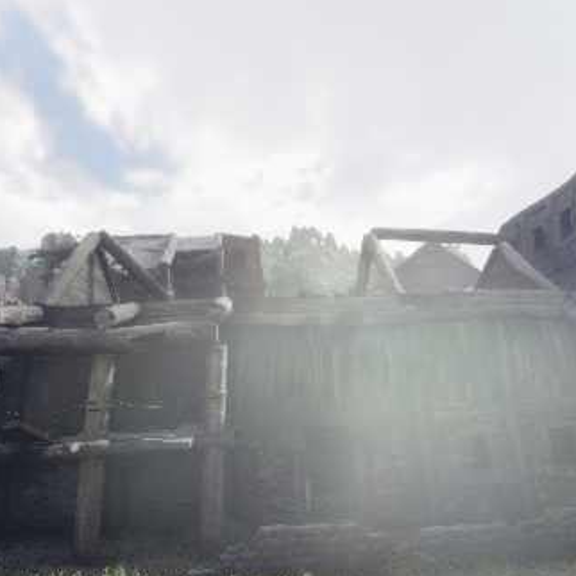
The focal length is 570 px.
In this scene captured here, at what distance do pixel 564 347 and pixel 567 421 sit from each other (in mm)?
1957

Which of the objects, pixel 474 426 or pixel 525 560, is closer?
pixel 525 560

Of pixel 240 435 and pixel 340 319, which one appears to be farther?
pixel 340 319

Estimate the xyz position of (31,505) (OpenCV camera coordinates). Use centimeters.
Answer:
(-562, 490, 1362)

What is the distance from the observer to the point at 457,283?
34.5m

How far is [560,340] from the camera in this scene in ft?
48.1

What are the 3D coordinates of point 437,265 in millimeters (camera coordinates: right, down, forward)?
(9391, -1310, 34541)

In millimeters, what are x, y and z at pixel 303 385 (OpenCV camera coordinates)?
(463, 2474, 14357)

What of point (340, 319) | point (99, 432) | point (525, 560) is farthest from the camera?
point (340, 319)

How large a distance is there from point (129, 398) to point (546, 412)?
34.6 feet

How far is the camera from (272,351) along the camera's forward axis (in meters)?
14.5

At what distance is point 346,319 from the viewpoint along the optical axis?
48.2 feet

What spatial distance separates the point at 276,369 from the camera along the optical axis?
14456 millimetres

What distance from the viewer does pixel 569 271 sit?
1954 centimetres

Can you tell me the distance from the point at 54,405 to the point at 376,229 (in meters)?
11.5

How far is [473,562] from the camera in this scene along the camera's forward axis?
10.3 meters

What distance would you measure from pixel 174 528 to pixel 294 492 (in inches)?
109

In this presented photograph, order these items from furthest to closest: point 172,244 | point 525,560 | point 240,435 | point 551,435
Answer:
point 172,244 → point 551,435 → point 240,435 → point 525,560

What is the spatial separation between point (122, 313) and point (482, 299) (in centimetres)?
901

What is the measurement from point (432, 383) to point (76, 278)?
11.0 metres

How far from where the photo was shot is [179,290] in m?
32.5

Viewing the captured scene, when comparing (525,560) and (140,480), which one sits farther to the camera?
(140,480)

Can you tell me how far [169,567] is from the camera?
10.8 metres
